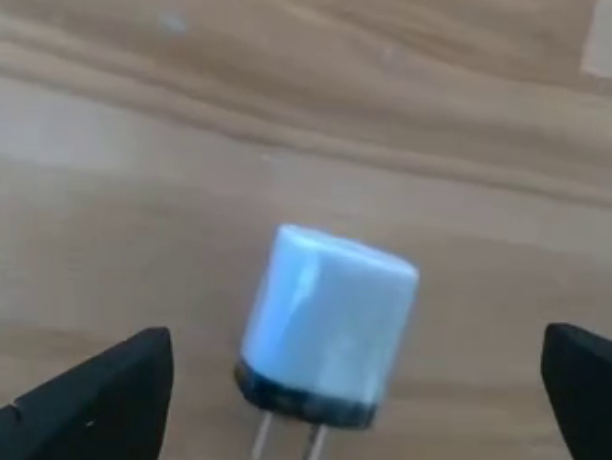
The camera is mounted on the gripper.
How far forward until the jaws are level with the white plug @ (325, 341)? ~8 mm
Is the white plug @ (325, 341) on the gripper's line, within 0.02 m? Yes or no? yes
